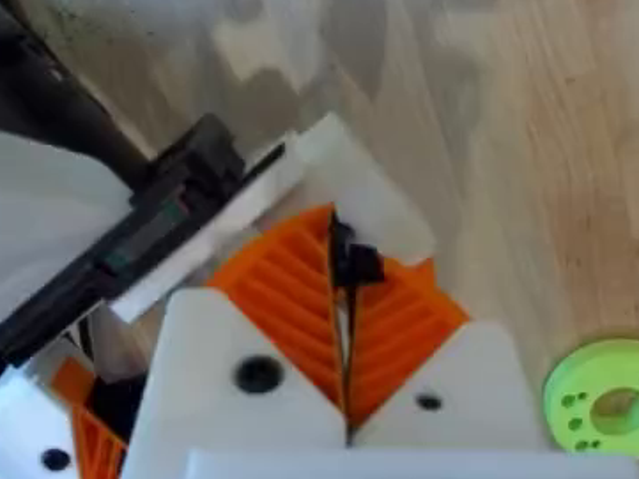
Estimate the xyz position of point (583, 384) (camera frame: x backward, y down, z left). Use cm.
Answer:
(-40.7, 9.1, -16.6)

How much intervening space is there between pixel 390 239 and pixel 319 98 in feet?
0.566

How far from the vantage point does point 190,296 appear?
0.164 meters

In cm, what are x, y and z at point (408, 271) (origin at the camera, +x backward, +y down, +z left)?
(-18.4, 0.9, -2.5)

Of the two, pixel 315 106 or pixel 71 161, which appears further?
pixel 315 106

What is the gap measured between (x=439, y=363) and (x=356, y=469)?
2.22 inches

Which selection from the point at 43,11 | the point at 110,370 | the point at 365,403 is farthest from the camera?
the point at 110,370

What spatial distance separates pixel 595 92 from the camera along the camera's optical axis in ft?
1.156

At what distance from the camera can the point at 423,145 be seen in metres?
0.369

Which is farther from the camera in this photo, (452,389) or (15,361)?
(15,361)

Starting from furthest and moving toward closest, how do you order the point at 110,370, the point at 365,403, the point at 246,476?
1. the point at 110,370
2. the point at 365,403
3. the point at 246,476

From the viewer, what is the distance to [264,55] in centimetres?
35.3

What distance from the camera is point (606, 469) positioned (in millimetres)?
104

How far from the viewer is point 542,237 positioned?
1.275 feet

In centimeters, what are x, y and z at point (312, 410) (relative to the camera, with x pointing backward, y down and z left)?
(-13.3, 3.5, 0.1)

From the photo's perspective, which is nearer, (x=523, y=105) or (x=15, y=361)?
(x=15, y=361)

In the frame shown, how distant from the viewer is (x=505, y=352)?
6.42 inches

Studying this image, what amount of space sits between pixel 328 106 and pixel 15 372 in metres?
0.214

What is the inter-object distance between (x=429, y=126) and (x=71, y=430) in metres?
0.239

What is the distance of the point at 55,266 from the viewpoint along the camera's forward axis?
0.189m

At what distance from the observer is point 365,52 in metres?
0.349

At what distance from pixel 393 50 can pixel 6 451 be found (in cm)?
26.0

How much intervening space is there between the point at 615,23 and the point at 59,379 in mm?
316
